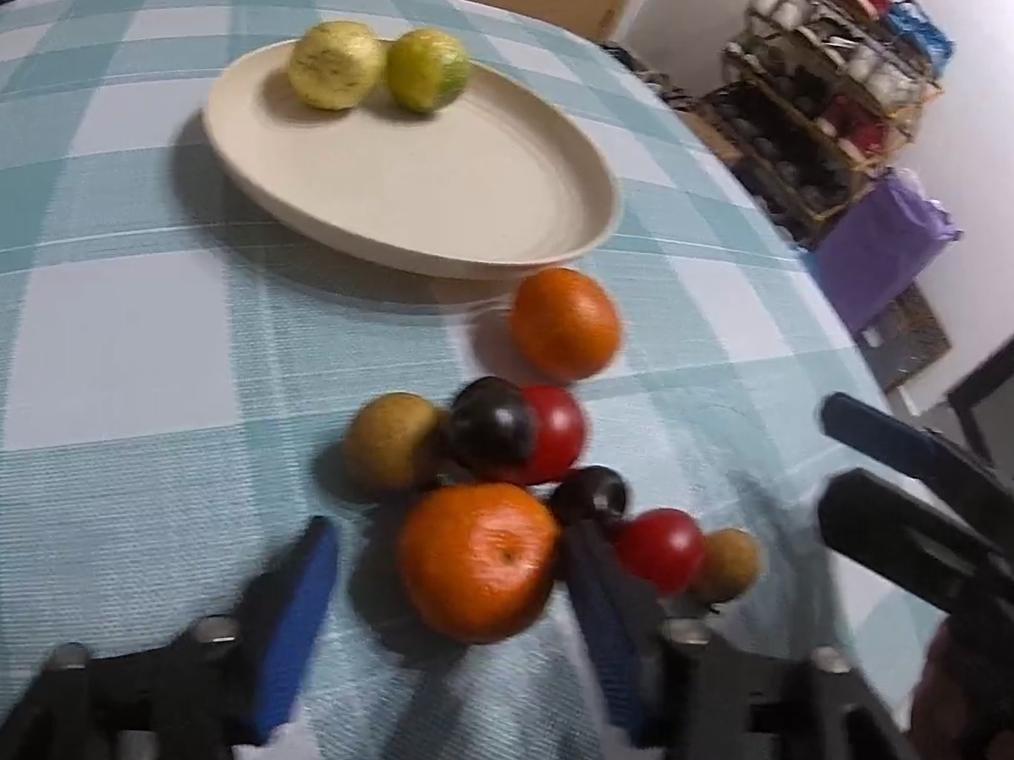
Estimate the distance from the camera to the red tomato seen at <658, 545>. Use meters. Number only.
0.136

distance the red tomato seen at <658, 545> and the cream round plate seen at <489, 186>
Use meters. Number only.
0.186

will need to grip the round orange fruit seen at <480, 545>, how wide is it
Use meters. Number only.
0.037

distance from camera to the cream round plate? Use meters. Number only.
0.244

